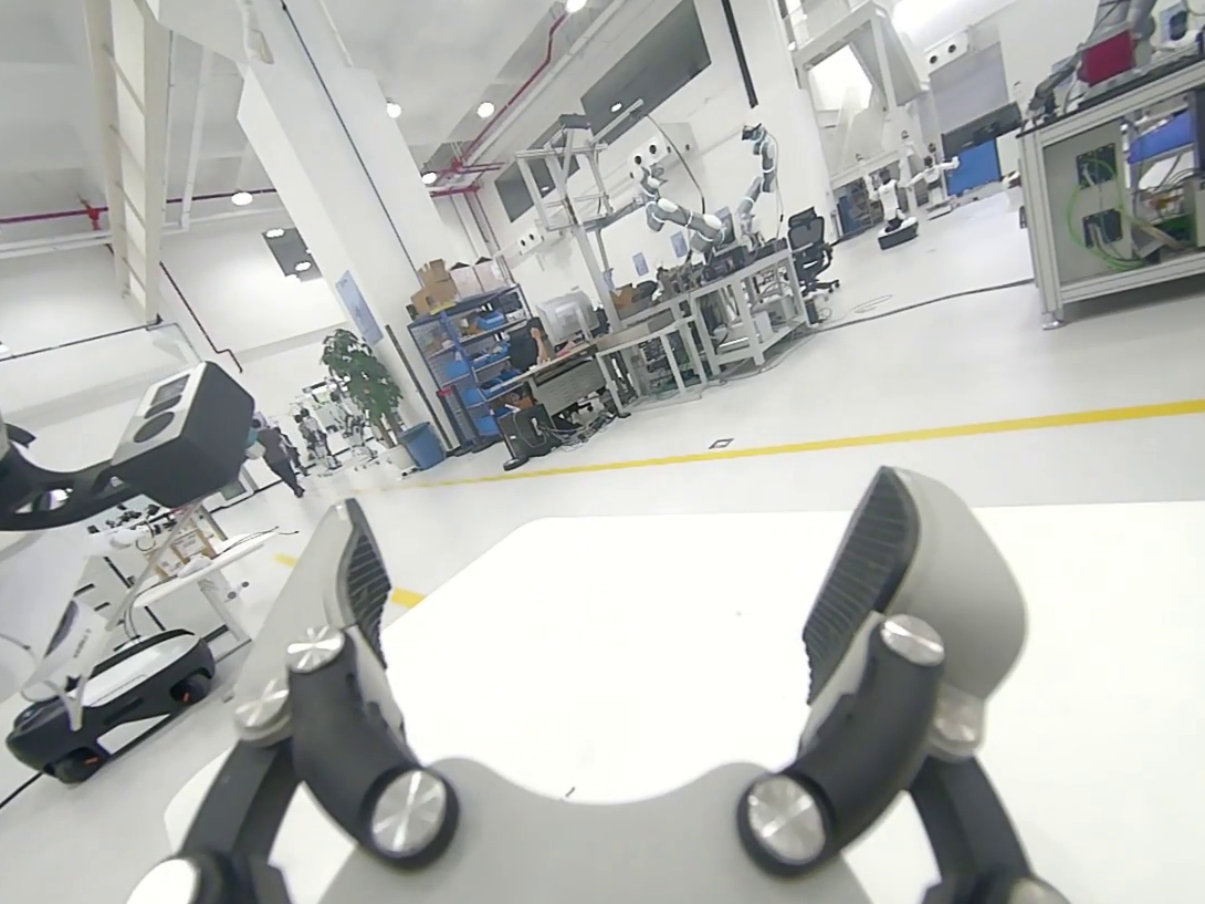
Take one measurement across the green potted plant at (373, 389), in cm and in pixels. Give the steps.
Actual size ≈ 128.5 cm
Endpoints: (329, 336), (401, 424)
Apparent size = √((401 − 329)² + (424 − 336)²) = 114 px
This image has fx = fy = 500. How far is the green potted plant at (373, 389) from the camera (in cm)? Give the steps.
Depth = focal length × actual size ÷ apparent size = 500 × 128.5 ÷ 114 = 563.6 cm
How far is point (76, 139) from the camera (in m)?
5.51
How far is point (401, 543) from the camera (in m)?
3.54
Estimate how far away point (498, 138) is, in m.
7.10
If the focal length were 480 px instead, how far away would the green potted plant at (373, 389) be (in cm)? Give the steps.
Depth = focal length × actual size ÷ apparent size = 480 × 128.5 ÷ 114 = 541.1 cm
